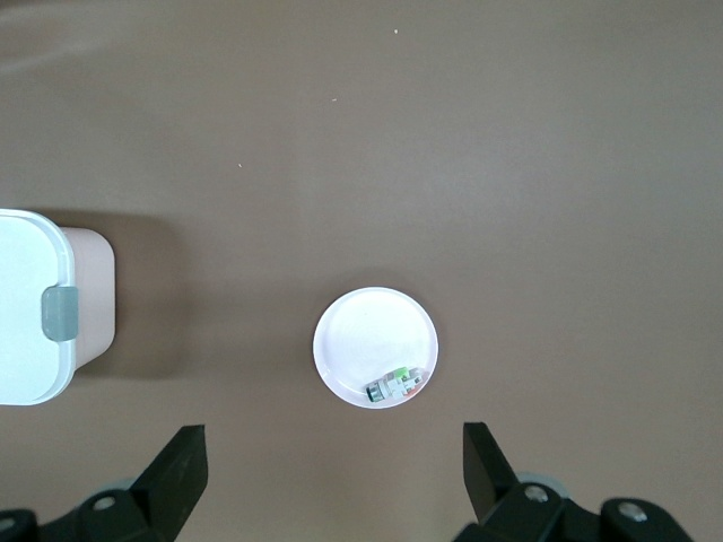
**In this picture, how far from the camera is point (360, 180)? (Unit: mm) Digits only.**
641

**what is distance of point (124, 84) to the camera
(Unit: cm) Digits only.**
63.7

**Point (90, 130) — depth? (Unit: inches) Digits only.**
25.4

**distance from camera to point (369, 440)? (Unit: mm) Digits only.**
680

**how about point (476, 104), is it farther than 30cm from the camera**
Yep.

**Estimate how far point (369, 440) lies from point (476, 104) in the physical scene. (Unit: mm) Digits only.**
529

